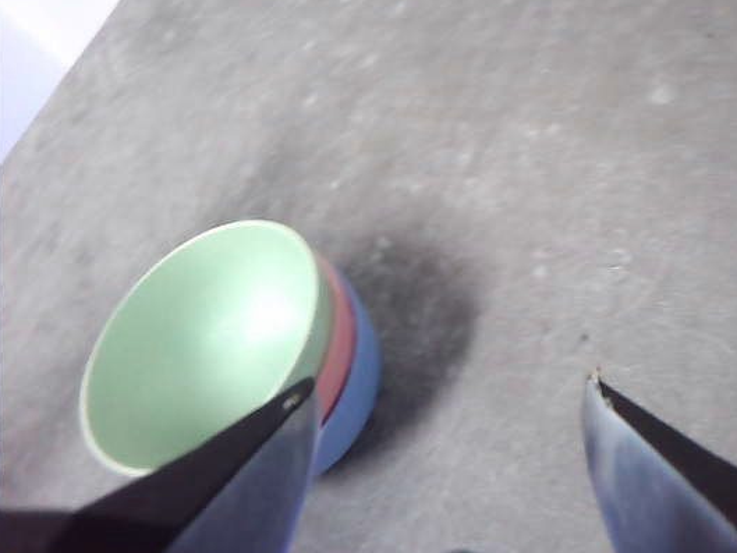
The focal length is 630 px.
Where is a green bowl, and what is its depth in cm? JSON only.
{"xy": [225, 323], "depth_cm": 39.5}
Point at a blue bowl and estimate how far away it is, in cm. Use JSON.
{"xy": [348, 417], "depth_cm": 33.4}
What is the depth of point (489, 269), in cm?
41.9
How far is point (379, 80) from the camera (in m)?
0.56
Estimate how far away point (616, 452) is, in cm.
11.0
